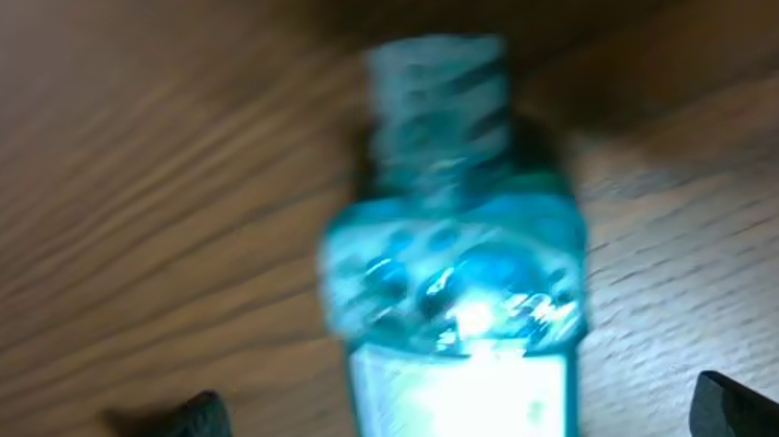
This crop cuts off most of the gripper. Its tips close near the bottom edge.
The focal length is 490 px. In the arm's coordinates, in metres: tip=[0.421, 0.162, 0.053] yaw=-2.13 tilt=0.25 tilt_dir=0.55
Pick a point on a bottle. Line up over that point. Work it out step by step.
Bottle: pixel (454, 303)
Where the gripper would land: (469, 369)
Gap right in the image ~ -0.003 m
Gap up in the image ~ 0.017 m
Image right, in the arm's axes = (cos(yaw), sin(yaw)) = (cos(-2.13), sin(-2.13)) = (-0.531, -0.848)
Image up, in the arm's axes = (-sin(yaw), cos(yaw)) = (0.848, -0.531)
Move = gap right * image right + gap up * image up = -0.003 * (-0.531, -0.848) + 0.017 * (0.848, -0.531) = (0.016, -0.006) m
New position = tip + move = (0.421, 0.162) + (0.016, -0.006) = (0.437, 0.156) m
Distance to move = sqrt(0.016**2 + (-0.006)**2) = 0.017 m
Lined up already (within 0.02 m)? 0.017 < 0.02, so yes
